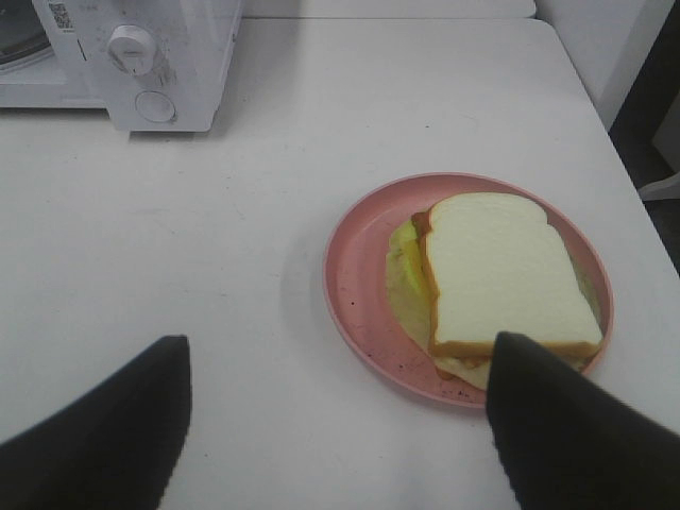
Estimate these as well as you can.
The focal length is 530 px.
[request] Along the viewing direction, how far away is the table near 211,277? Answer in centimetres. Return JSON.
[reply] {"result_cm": 42.8}
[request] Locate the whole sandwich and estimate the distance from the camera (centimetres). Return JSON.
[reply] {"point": [498, 279], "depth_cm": 35.5}
